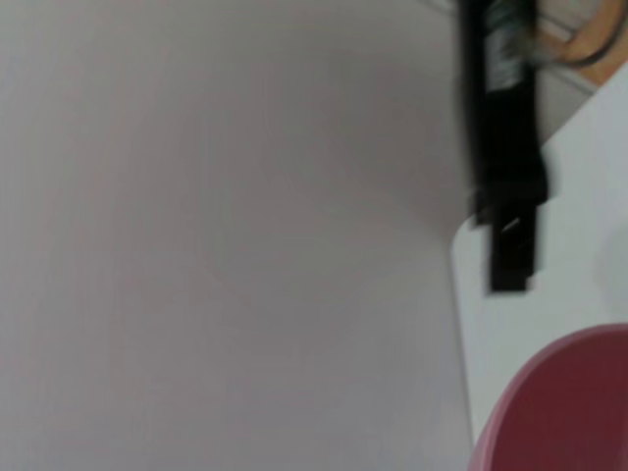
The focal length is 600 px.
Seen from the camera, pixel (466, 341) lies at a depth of 22.6 in.
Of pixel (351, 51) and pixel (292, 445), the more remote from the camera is pixel (351, 51).
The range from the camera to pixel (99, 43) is 24.1 in.
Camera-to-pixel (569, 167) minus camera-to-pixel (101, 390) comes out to 4.2 in.
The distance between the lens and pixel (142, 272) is 19.0 in.
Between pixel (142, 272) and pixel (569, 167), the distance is 14.7 in.
